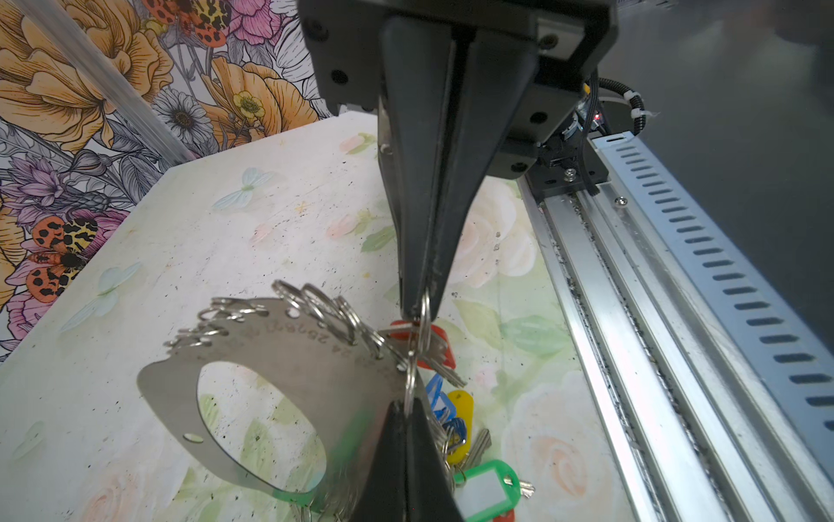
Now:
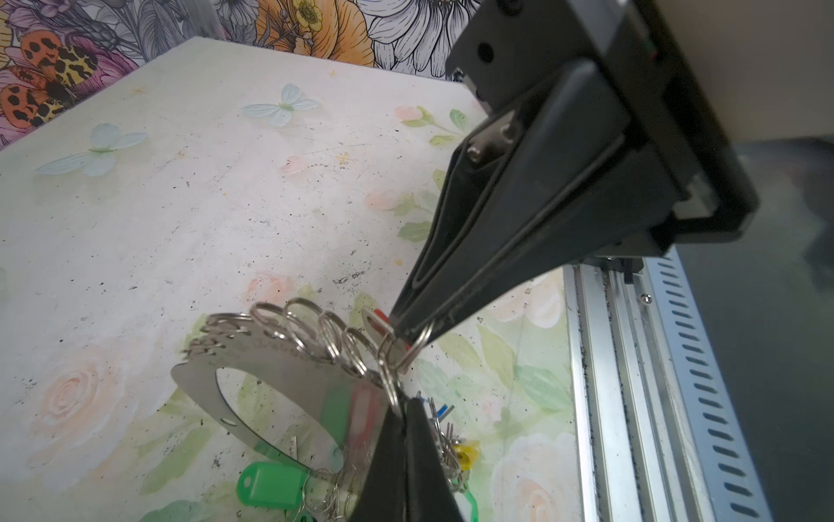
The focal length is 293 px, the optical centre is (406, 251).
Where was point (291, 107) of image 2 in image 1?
[251, 186]
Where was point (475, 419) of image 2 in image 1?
[470, 394]
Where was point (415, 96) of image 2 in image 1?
[355, 126]
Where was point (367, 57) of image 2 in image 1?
[311, 116]
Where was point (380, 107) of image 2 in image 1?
[326, 150]
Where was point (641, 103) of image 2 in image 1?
moved
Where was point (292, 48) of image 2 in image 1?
[249, 140]
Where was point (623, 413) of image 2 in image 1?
[632, 326]
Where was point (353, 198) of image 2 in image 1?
[316, 237]
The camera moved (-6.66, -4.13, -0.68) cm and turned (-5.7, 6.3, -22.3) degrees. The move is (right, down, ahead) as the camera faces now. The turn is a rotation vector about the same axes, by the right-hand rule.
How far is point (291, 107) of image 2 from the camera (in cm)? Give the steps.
Same point in image 1: (251, 186)
Lens distortion: small, but non-square pixels can throw off triangulation
Depth by eye: about 46.3 cm
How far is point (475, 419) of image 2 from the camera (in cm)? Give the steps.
Same point in image 1: (470, 394)
Lens distortion: small, but non-square pixels can throw off triangulation
Depth by eye: about 22.7 cm
